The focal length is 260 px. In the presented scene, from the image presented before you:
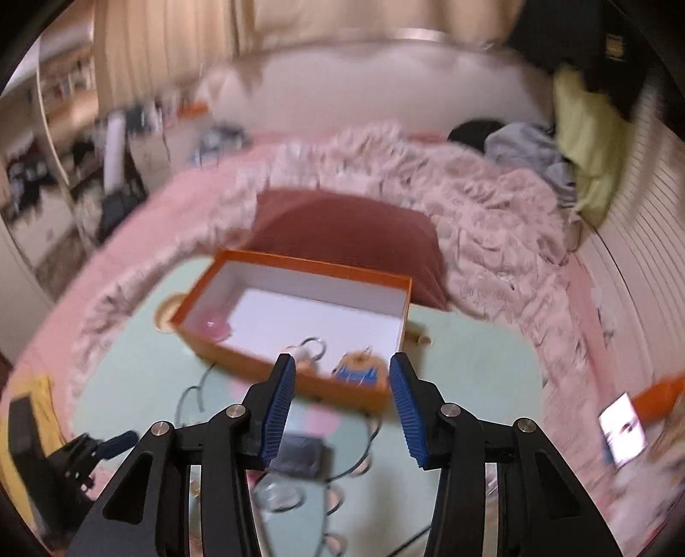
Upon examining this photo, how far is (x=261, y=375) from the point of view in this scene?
0.26m

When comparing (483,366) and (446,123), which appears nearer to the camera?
(483,366)

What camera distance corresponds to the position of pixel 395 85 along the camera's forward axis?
92.2 cm

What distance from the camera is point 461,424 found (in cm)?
6.7

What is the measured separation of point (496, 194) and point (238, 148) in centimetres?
126.6

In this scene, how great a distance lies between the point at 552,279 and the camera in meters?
0.42

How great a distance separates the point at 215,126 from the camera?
1189mm

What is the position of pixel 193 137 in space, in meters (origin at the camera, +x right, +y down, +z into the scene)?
(-0.858, -0.897, 1.168)

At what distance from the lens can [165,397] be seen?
244mm

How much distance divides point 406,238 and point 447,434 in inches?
12.32

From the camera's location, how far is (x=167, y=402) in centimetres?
24.0

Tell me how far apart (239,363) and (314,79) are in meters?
1.34

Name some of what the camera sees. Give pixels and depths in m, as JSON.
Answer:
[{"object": "box", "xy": [300, 296], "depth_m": 0.338}]

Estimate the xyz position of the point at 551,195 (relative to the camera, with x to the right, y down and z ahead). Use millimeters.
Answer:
(707, -325, 633)

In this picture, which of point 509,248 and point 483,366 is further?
point 509,248

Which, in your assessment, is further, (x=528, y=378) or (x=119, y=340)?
(x=119, y=340)

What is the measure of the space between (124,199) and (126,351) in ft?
5.14

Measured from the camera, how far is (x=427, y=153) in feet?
2.69
